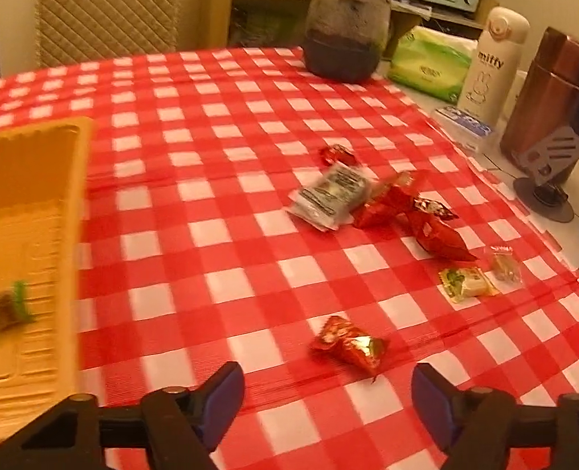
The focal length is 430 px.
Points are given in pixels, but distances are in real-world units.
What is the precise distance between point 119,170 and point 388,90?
43.0 cm

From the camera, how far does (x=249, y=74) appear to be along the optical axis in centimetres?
60.0

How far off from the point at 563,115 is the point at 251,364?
0.48 metres

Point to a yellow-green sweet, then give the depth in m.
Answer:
[467,283], 0.315 m

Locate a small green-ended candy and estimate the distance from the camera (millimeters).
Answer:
(3, 309), 229 millimeters

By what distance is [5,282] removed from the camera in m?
0.27

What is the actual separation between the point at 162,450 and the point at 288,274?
0.795 feet

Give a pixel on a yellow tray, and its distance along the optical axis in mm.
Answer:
[8,175], 312 mm

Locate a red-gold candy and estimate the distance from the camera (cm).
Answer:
[350,348], 25.0 cm

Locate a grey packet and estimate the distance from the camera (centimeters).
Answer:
(333, 192), 36.2 centimeters

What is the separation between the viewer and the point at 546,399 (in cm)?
24.6

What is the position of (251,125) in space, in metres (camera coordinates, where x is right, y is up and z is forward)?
(-0.045, 0.127, 0.479)

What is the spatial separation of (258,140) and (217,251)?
17.7 centimetres

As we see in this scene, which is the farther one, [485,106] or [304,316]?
[485,106]

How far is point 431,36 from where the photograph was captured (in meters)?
0.64

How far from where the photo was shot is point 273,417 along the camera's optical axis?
8.83 inches

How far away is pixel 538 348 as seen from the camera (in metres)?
0.28

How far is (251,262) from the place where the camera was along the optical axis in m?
0.32

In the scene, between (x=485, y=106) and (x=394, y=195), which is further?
(x=485, y=106)

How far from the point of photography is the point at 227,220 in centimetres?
34.8

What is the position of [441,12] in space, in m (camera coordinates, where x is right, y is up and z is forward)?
(0.492, 0.766, 1.232)

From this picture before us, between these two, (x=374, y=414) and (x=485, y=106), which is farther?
(x=485, y=106)
